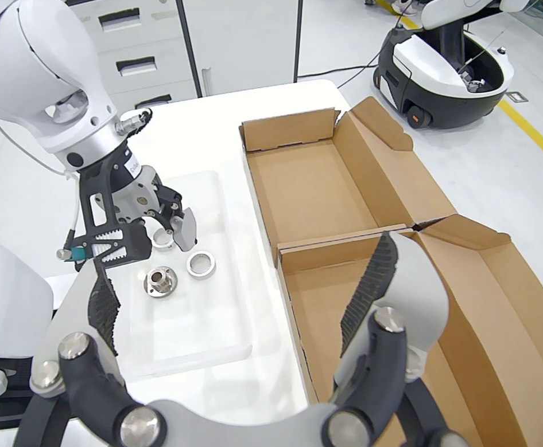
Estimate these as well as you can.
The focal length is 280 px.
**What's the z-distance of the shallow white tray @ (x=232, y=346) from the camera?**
about 15 inches

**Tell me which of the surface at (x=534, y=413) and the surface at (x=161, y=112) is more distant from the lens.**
the surface at (x=161, y=112)

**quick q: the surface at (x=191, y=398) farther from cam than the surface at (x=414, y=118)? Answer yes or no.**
no

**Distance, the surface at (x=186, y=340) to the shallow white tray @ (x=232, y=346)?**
about 3 inches

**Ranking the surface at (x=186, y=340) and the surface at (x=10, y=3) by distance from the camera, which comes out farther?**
the surface at (x=186, y=340)

